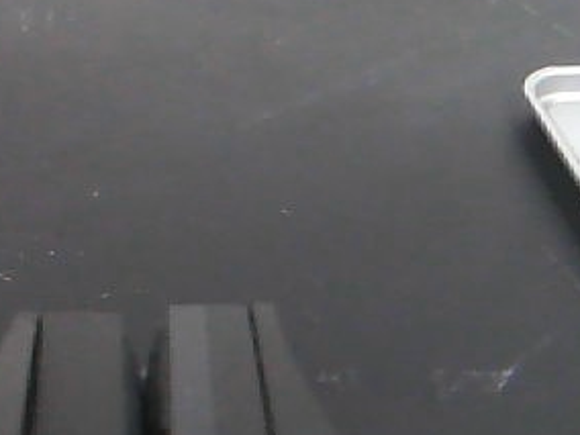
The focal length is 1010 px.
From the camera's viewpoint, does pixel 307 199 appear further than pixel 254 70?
No

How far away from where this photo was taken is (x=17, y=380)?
0.098 metres

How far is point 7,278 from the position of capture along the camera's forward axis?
1.020 feet

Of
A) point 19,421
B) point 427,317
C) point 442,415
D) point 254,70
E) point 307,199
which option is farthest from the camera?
point 254,70

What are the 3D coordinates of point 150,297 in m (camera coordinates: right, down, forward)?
(-0.043, 0.025, 0.310)

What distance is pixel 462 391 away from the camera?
0.972 ft

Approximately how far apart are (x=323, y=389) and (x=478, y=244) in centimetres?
8.1

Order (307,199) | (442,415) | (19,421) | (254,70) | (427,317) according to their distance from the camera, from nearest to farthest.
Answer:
1. (19,421)
2. (442,415)
3. (427,317)
4. (307,199)
5. (254,70)

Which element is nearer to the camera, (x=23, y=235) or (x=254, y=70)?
(x=23, y=235)

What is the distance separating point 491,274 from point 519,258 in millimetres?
13

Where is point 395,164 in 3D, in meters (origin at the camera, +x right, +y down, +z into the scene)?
(0.037, -0.019, 0.369)

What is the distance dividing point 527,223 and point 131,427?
273 millimetres

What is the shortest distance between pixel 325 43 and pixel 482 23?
2.79 inches

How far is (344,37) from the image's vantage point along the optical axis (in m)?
0.430

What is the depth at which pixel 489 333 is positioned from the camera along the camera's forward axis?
313 mm

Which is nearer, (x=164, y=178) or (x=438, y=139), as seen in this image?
(x=164, y=178)

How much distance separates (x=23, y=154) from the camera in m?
0.356

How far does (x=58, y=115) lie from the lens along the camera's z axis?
37.5 cm

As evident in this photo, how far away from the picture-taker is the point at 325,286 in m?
0.321

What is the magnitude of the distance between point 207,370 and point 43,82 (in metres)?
0.311

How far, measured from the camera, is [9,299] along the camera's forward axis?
0.305 metres

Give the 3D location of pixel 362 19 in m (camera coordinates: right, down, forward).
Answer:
(0.032, -0.086, 0.441)

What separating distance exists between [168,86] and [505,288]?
5.88 inches
